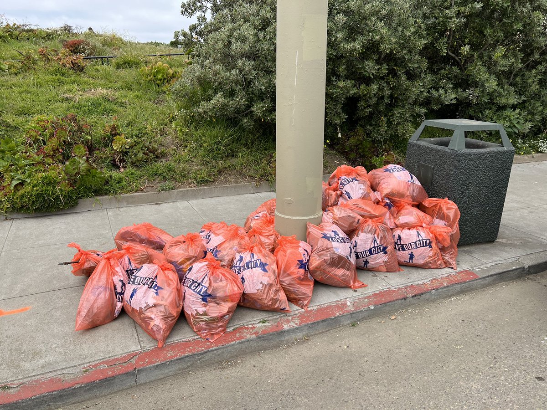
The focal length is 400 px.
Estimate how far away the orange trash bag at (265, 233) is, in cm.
366.4
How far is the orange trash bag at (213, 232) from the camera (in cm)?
373.8
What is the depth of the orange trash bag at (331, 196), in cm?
432.4
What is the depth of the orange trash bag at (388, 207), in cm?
418.8
